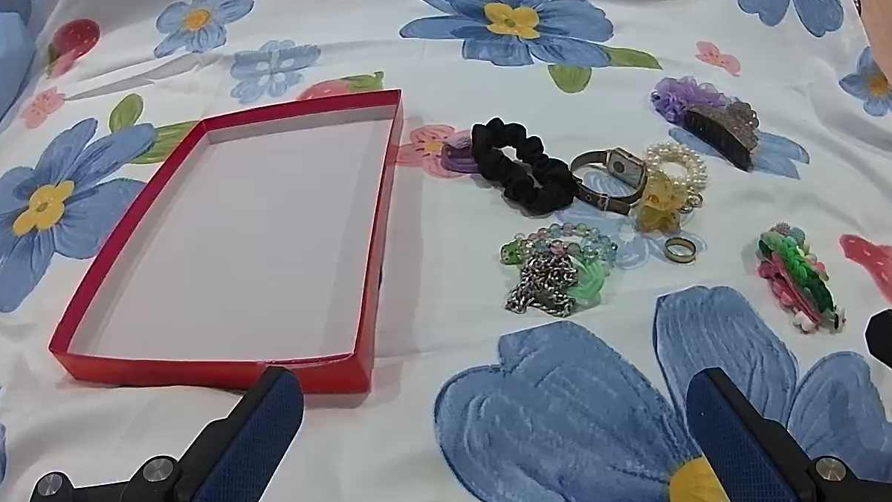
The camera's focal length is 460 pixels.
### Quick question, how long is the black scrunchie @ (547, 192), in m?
0.089 m

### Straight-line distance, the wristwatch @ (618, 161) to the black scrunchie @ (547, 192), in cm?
7.7 cm

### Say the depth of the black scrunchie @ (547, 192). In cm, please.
31.7 cm

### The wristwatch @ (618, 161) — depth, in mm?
353 mm

